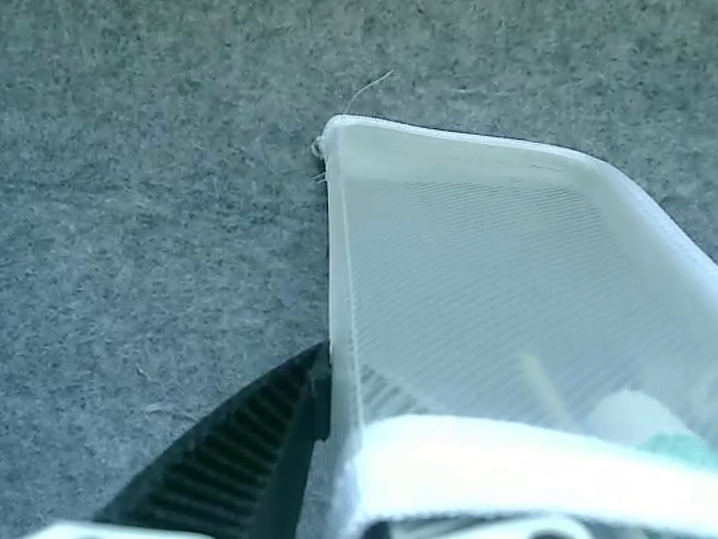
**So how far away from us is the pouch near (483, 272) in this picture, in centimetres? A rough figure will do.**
25 centimetres.

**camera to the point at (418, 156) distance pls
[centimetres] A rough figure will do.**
26 centimetres.

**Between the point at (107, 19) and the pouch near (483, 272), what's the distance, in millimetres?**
200 millimetres.

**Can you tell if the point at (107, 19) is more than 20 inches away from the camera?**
Nope.

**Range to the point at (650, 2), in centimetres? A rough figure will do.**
27 centimetres.

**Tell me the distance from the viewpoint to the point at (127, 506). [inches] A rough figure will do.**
3 inches.

